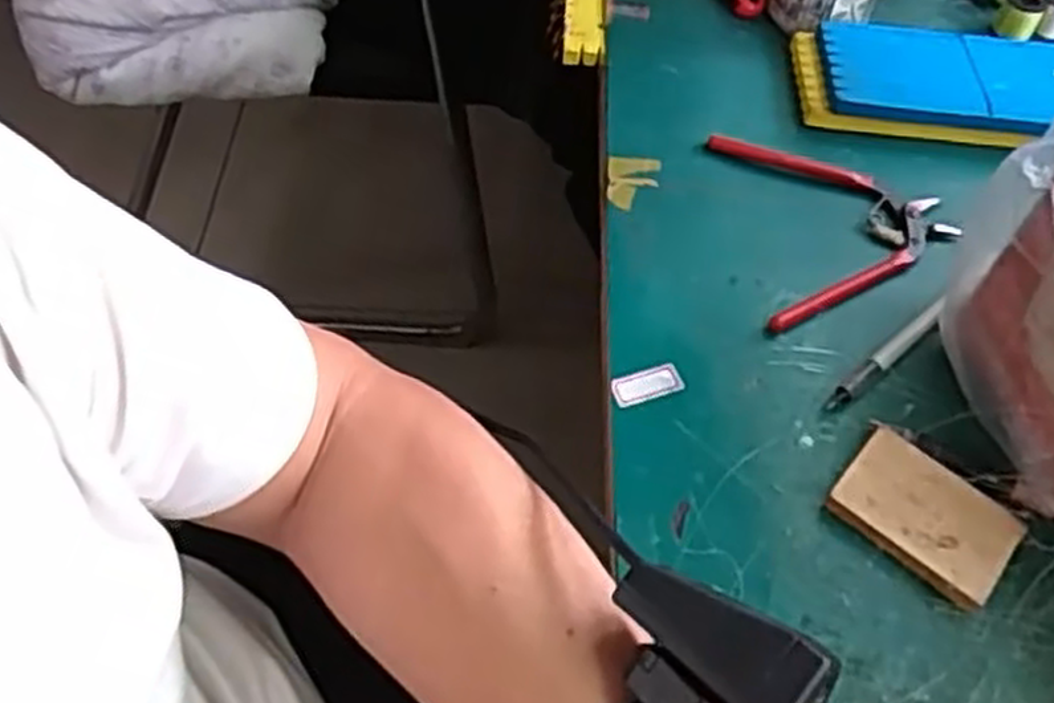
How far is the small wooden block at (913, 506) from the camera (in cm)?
43.6
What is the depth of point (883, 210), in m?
0.55
